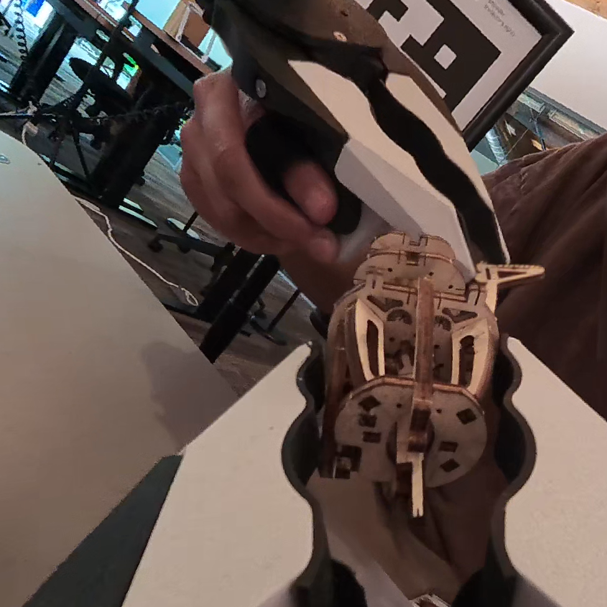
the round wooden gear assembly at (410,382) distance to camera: 10 cm.
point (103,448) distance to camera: 23 cm.
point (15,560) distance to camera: 16 cm.
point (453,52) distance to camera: 63 cm.
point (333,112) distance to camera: 20 cm.
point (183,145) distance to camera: 27 cm.
